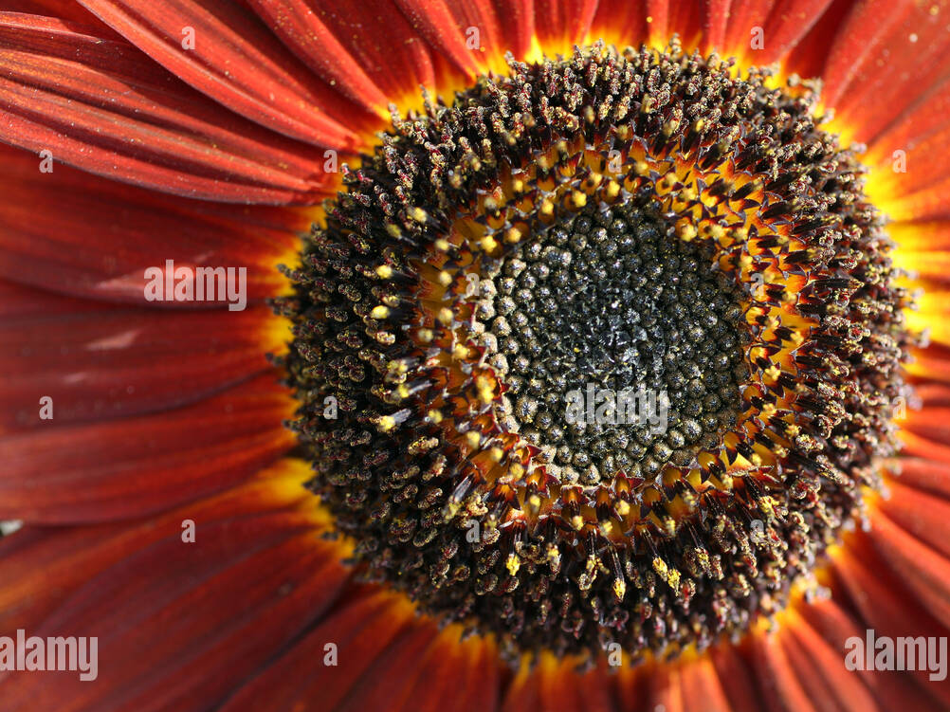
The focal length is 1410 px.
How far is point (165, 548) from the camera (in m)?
0.120
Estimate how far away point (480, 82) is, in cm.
11.4
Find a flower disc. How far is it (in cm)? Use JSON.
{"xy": [596, 351], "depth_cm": 11.3}
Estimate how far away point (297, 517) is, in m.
0.126
